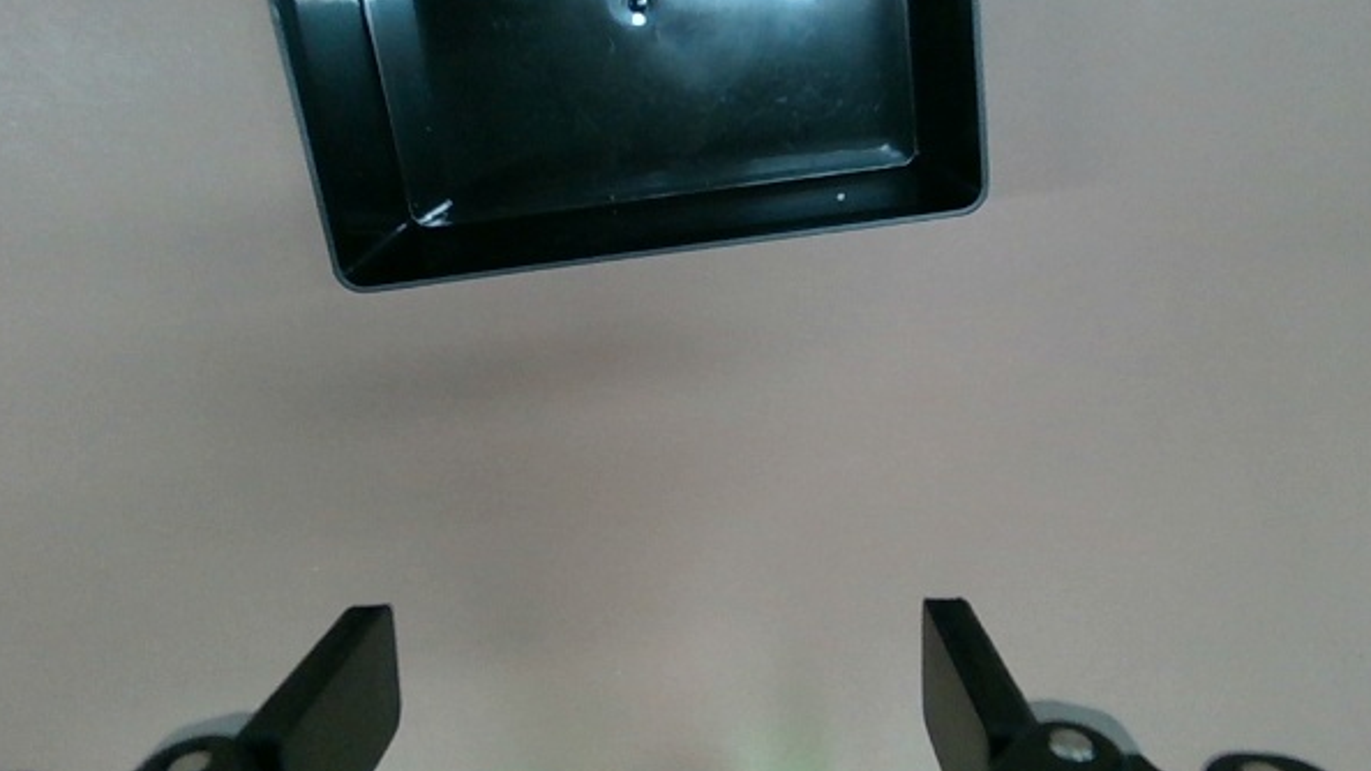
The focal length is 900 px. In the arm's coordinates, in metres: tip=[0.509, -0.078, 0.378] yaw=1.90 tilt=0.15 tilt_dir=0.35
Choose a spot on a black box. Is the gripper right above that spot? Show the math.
Black box: pixel (633, 10)
Going straight down, the gripper lands at: (691, 224)
Gap right in the picture ≈ -0.029 m
Gap up in the picture ≈ 0.124 m
Picture right, in the arm's axes = (cos(yaw), sin(yaw)) = (cos(1.90), sin(1.90)) = (-0.323, 0.946)
Picture up, in the arm's axes = (-sin(yaw), cos(yaw)) = (-0.946, -0.323)
Move = gap right × picture right + gap up × picture up = -0.029 × (-0.323, 0.946) + 0.124 × (-0.946, -0.323) = (-0.108, -0.067) m
Goal = tip + move = (0.509, -0.078) + (-0.108, -0.067) = (0.401, -0.145) m
Distance to move = √((-0.108)² + (-0.067)²) = 0.127 m
Lined up (within 0.02 m)? 0.127 ≥ 0.02, so no
